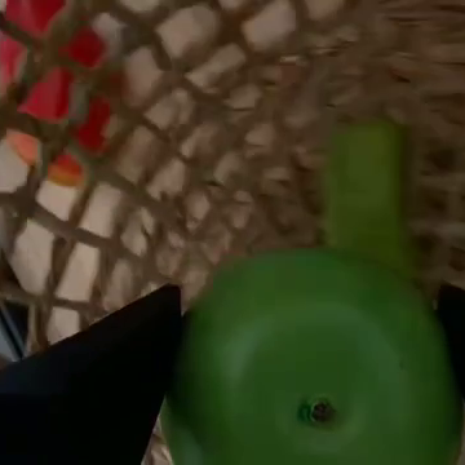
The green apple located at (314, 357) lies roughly 2.7 cm from the fingertips.
